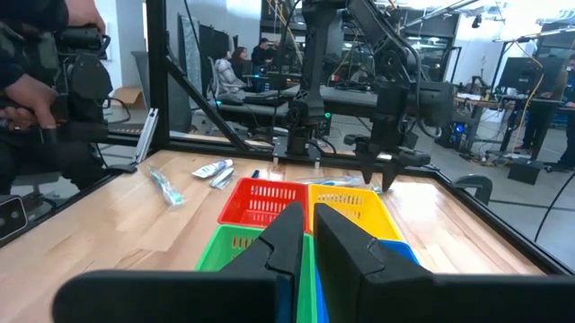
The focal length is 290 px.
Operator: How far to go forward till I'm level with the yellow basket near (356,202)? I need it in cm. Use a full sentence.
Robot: In the gripper's forward direction, the gap from the tips to the yellow basket near (356,202) measures 34.1cm.
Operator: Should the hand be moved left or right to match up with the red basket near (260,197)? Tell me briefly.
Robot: The red basket near (260,197) lies to the gripper's left.
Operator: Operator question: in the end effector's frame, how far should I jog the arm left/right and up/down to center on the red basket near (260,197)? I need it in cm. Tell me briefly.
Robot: Move 5.4cm left and 17.1cm down.
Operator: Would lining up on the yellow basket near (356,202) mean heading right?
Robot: yes
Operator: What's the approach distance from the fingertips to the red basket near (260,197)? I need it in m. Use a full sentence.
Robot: Projected onto the approach axis, the distance from the fingertips to the red basket near (260,197) comes to 0.343m.
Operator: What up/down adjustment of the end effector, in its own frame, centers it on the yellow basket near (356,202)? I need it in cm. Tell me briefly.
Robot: Go 17.8cm down.
